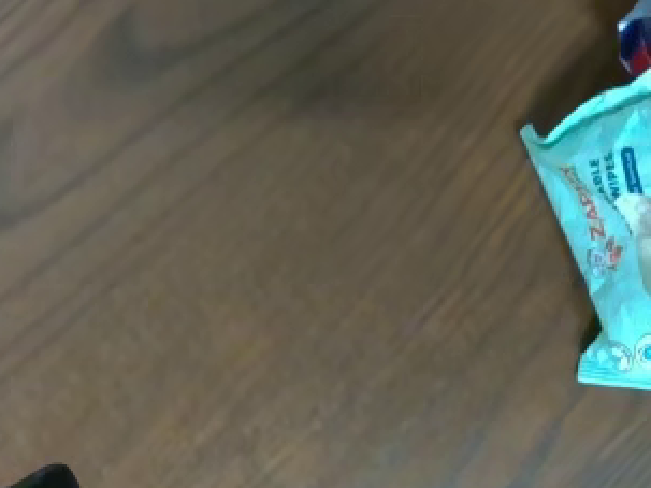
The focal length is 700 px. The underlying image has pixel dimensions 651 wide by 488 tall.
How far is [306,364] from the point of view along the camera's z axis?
0.30m

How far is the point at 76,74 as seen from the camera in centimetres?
34.5

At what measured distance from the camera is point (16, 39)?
0.35 metres

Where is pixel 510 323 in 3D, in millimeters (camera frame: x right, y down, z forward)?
(76, 33, 279)

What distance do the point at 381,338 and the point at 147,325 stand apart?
0.10 meters

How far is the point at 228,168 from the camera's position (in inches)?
12.58

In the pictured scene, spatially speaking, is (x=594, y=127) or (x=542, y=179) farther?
(x=542, y=179)

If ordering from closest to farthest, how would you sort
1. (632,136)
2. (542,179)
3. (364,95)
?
(632,136) → (542,179) → (364,95)

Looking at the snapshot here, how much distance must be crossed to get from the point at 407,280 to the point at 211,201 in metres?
0.10

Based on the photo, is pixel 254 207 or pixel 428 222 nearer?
pixel 428 222

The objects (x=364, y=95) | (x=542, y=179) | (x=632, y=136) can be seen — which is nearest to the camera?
(x=632, y=136)

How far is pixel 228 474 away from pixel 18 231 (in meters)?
0.15

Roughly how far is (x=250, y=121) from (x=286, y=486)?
159 mm

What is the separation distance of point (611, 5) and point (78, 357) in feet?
0.92

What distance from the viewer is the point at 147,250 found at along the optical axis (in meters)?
0.32

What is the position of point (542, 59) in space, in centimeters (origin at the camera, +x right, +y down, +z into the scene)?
(9.4, -8.0, 29.2)

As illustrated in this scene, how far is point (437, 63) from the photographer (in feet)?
1.00

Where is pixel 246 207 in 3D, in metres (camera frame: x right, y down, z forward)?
(-0.034, -0.016, 0.315)

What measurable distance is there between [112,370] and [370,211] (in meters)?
0.13

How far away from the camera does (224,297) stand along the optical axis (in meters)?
0.31

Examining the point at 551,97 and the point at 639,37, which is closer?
the point at 639,37

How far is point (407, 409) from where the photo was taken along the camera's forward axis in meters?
0.28

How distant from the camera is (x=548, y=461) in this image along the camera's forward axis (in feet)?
0.88
